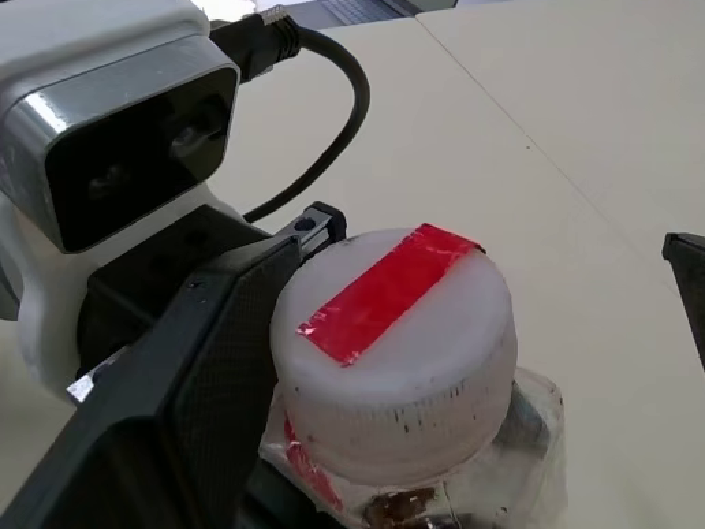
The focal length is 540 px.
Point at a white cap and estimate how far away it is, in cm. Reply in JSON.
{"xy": [396, 418], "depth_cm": 7.6}
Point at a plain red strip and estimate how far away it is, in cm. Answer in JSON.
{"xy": [350, 323], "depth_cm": 8.5}
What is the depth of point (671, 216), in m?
0.370
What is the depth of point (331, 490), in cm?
9.0
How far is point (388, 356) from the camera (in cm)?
8.0
